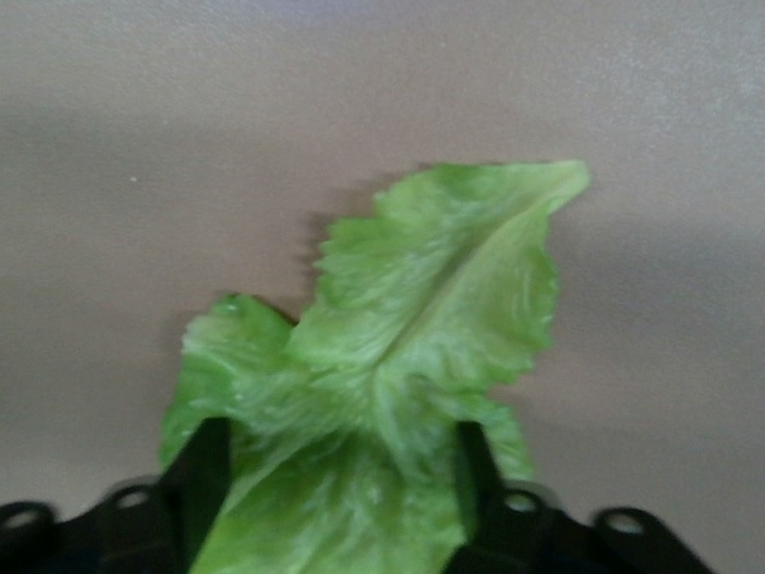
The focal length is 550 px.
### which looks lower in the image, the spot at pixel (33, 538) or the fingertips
the spot at pixel (33, 538)

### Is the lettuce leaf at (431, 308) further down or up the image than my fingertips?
up

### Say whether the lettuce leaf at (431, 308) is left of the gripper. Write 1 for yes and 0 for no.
0

